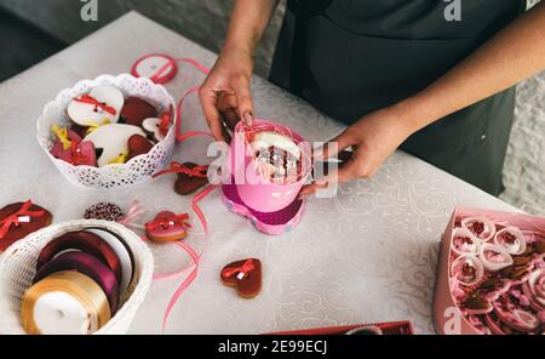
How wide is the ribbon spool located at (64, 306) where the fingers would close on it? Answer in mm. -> About 106 millimeters.
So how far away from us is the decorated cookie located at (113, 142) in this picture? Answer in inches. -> About 44.7 inches.
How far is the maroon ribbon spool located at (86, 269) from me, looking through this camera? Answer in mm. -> About 928 millimeters.
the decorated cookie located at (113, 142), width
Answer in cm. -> About 8.1 centimeters.
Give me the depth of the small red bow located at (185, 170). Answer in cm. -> About 113.1 centimeters.
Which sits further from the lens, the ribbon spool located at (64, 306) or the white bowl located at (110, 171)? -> The white bowl.
